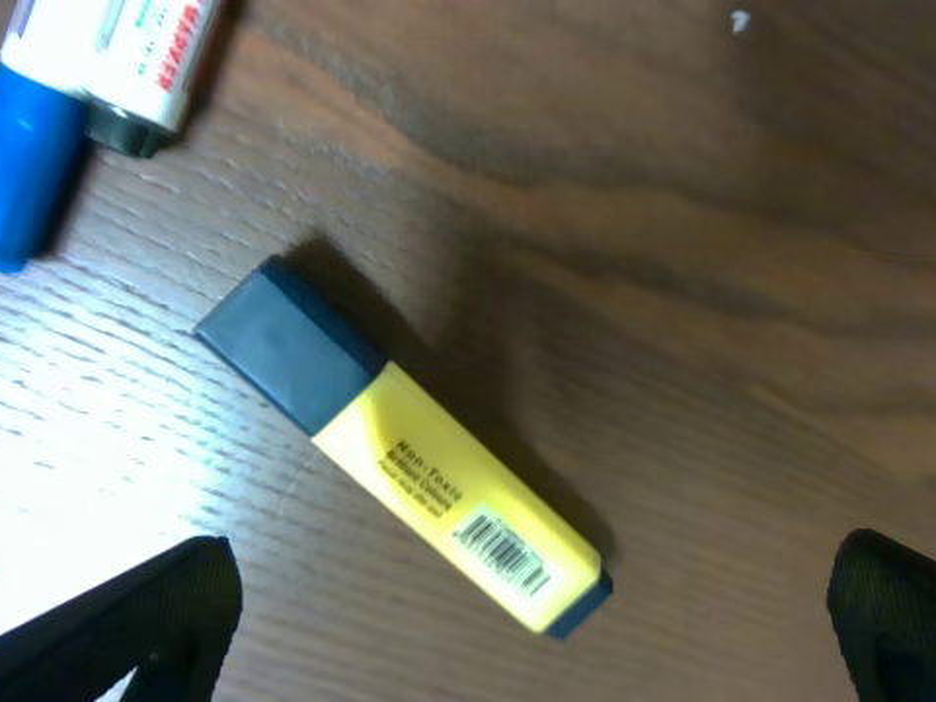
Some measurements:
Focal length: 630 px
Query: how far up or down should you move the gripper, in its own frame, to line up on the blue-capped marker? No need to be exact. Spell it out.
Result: six centimetres up
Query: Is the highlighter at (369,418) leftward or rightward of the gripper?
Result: left
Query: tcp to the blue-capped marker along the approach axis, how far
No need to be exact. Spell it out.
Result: five centimetres
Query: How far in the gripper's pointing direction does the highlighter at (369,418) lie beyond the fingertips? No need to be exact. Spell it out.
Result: five centimetres
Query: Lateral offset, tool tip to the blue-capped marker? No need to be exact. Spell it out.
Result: nine centimetres left
